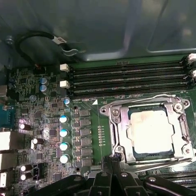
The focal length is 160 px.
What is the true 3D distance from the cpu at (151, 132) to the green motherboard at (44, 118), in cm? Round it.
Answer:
12 centimeters
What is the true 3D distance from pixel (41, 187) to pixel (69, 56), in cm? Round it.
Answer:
15 centimeters
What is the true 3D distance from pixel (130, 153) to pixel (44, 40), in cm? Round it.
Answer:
14 centimeters
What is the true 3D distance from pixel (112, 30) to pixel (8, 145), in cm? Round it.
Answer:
15 centimeters
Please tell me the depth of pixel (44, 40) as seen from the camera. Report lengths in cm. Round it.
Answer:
16 centimeters
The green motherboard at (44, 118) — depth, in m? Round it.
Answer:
0.19 meters
